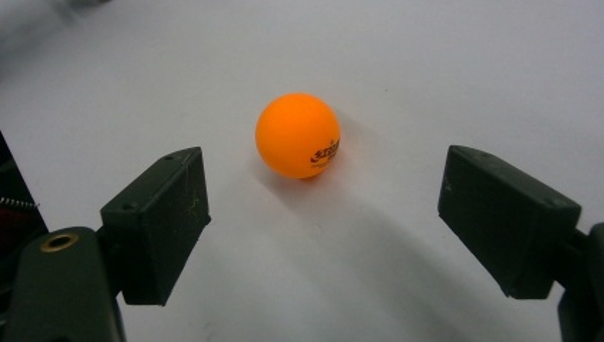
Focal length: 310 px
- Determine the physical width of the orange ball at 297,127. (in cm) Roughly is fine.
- about 4 cm
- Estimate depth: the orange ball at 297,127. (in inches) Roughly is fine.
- about 5 in
